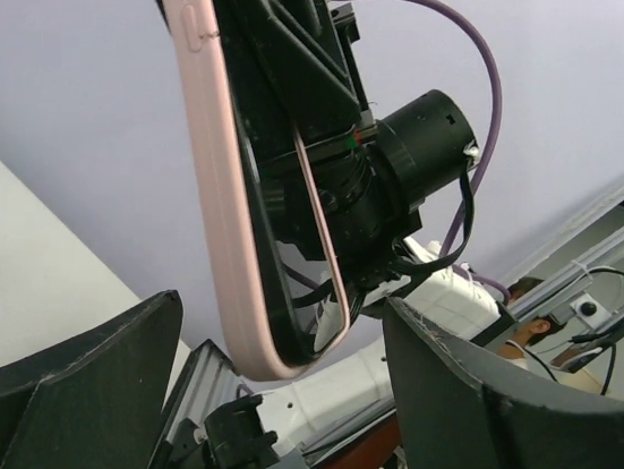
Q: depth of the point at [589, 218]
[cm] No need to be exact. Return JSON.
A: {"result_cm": 84}
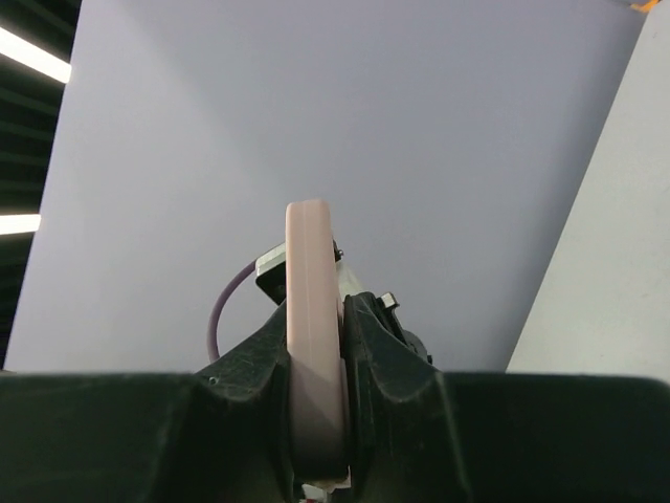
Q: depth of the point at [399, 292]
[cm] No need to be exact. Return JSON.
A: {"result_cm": 79}
